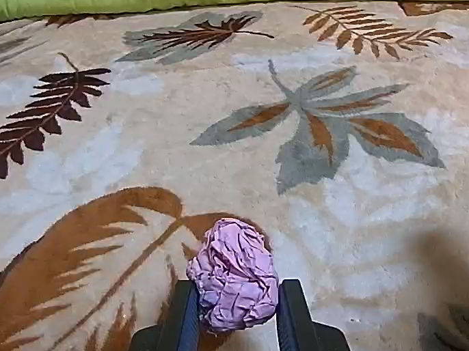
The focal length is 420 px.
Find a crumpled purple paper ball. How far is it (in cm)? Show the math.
Location: (234, 283)
Opposite edges: (217, 221), (247, 328)
Span in the image = sqrt((247 - 217)^2 + (328 - 221)^2) = 111 px
Actual span: about 3.2 cm
Depth = focal length * actual span / span in the image = 420 * 3.2 / 111 = 12.1 cm
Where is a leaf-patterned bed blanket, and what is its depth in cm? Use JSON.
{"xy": [104, 153], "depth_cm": 25.1}
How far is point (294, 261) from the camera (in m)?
0.183
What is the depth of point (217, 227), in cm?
12.0
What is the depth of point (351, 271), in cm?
17.6
